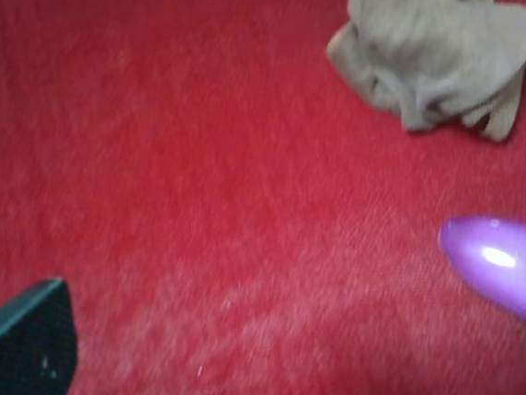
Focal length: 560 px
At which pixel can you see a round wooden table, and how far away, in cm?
There isn't a round wooden table in this view.
Find a brown cloth and give the pixel.
441,40
